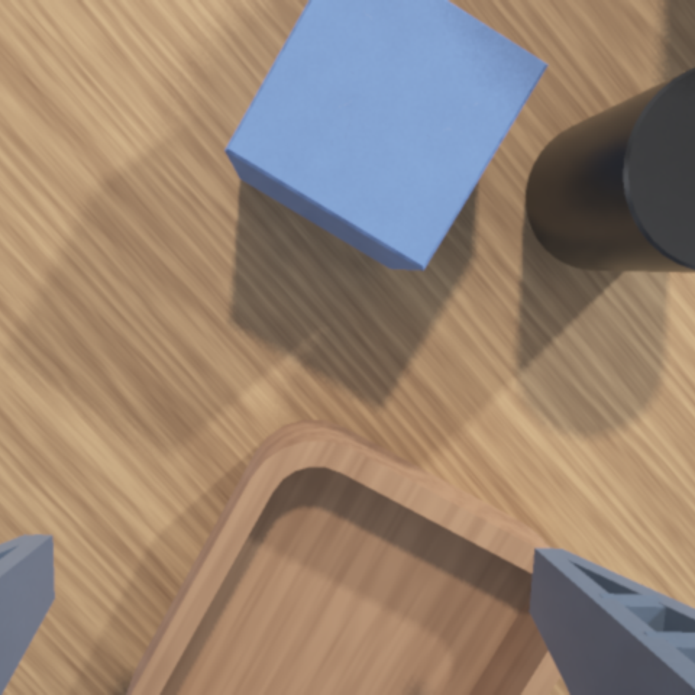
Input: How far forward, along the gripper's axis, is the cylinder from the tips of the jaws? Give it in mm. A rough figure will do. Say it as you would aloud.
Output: thirty-seven millimetres
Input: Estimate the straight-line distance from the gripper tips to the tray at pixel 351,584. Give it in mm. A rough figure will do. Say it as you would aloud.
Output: one hundred one millimetres
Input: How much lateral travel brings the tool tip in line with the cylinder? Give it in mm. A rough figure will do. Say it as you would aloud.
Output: right seventy-two millimetres
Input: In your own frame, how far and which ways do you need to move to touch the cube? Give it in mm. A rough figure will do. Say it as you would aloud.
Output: right eighteen millimetres, up seventy-eight millimetres, forward forty-four millimetres
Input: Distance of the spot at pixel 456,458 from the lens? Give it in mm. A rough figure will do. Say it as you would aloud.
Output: two hundred three millimetres
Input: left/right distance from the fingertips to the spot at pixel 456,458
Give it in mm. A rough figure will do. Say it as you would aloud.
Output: right forty-eight millimetres
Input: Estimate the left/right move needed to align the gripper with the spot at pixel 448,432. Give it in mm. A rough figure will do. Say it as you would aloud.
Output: right forty-five millimetres
